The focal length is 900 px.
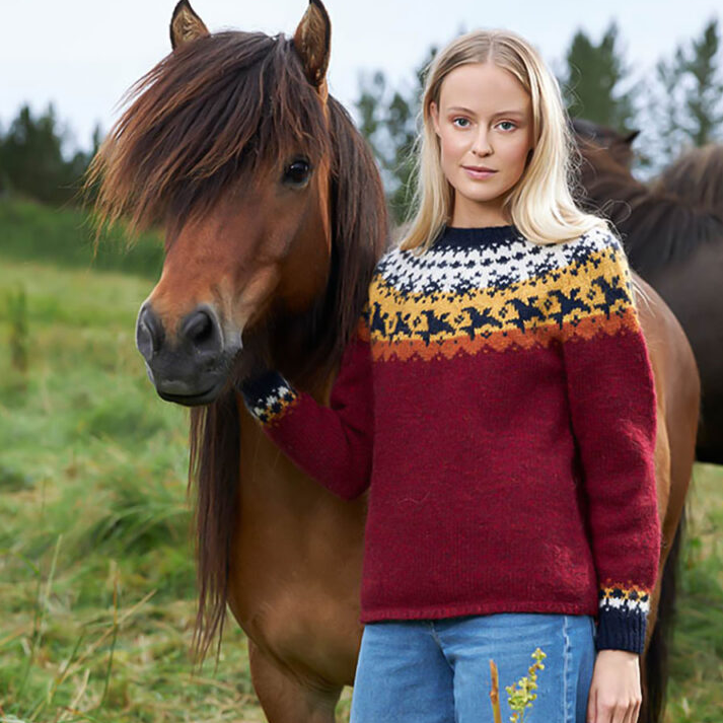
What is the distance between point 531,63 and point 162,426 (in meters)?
4.89

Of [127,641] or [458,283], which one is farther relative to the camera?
[127,641]

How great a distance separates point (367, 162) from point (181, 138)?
0.42 metres

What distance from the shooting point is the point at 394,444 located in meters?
1.53

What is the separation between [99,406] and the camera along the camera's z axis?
627 cm

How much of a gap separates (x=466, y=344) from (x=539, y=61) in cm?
50

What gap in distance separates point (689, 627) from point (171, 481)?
254cm

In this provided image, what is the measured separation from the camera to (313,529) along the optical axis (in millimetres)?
1831

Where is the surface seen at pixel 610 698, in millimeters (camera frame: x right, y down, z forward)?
(380, 512, 1369)

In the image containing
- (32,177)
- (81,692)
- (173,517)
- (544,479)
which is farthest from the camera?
(32,177)

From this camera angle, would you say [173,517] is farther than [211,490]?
Yes

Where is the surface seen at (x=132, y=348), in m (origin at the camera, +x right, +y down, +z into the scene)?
(-1.74, -0.10, 6.83)

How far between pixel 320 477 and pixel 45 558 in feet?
10.3

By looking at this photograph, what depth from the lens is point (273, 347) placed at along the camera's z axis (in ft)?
5.93

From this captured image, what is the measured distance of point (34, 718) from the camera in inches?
105

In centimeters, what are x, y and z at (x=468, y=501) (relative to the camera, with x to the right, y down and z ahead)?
(17, 22, 144)

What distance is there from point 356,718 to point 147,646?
222cm

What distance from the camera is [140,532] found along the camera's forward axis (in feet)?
14.1

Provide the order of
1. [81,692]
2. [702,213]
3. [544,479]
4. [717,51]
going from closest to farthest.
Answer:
[544,479] < [81,692] < [702,213] < [717,51]

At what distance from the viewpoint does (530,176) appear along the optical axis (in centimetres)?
153

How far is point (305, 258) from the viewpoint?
5.42 feet

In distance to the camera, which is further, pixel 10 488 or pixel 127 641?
pixel 10 488

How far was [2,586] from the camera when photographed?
405 centimetres
